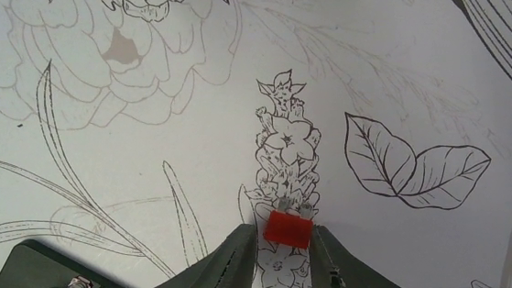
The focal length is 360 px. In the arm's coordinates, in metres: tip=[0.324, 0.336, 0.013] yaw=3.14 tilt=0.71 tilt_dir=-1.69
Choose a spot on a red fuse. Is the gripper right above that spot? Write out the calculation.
Red fuse: pixel (286, 228)
Going straight down, the gripper lands at: (273, 231)
Offset right in the picture ≈ 0.005 m
Offset up in the picture ≈ 0.001 m
Picture right, in the arm's axes = (cos(yaw), sin(yaw)) = (cos(3.14), sin(3.14)) = (-1.000, 0.002)
Picture up, in the arm's axes = (-sin(yaw), cos(yaw)) = (-0.002, -1.000)
Move = offset right × picture right + offset up × picture up = 0.005 × (-1.000, 0.002) + 0.001 × (-0.002, -1.000) = (-0.005, -0.001) m
Target = tip + move = (0.324, 0.336) + (-0.005, -0.001) = (0.319, 0.335) m
Length of the move = √((-0.005)² + (-0.001)²) = 0.005 m
Lined up (within 0.02 m)? 0.005 < 0.02, so yes
